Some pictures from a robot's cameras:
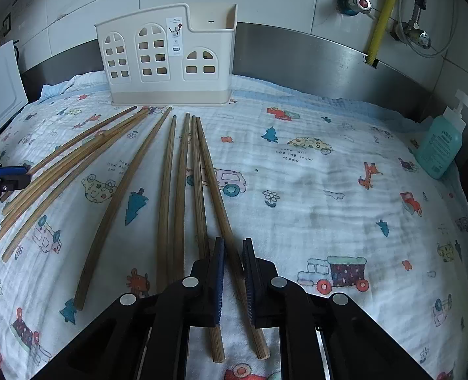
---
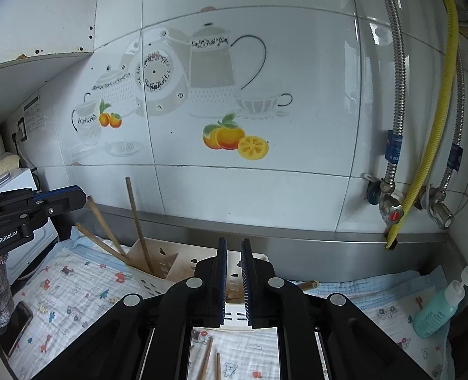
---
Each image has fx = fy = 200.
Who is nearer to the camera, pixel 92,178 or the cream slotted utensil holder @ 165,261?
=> The cream slotted utensil holder @ 165,261.
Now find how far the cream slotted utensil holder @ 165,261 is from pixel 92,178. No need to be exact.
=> Approx. 12 in.
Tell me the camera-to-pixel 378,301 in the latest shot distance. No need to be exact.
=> Approx. 11 in.
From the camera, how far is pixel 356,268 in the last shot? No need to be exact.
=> Approx. 13 in.
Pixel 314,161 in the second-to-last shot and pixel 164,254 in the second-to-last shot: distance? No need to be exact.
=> Approx. 6 in.
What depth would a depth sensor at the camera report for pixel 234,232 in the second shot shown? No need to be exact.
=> Approx. 14 in.
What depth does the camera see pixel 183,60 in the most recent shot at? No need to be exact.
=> Approx. 10 in.
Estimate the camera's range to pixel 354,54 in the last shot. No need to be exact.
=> Approx. 8 in.
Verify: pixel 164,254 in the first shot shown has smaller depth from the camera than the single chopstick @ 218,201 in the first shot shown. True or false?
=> True.
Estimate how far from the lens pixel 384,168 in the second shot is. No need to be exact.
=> Approx. 10 in.
